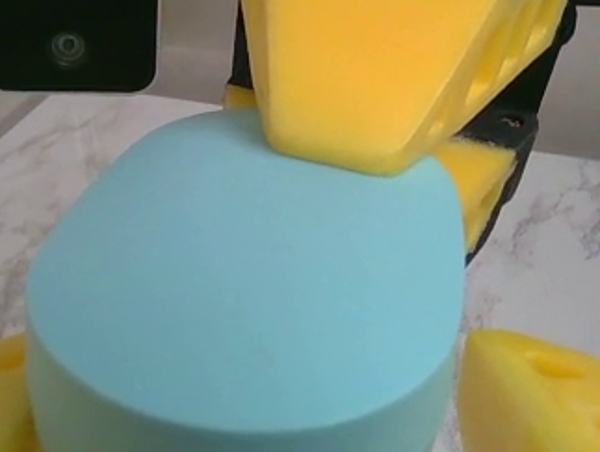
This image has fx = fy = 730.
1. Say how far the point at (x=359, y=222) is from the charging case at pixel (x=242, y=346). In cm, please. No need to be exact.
2
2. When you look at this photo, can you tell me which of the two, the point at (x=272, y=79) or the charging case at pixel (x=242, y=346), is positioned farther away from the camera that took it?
point at (x=272, y=79)
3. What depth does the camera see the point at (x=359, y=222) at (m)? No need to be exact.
0.07
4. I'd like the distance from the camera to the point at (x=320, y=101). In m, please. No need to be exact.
0.08
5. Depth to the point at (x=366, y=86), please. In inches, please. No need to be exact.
3
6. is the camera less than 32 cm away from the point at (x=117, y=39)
yep
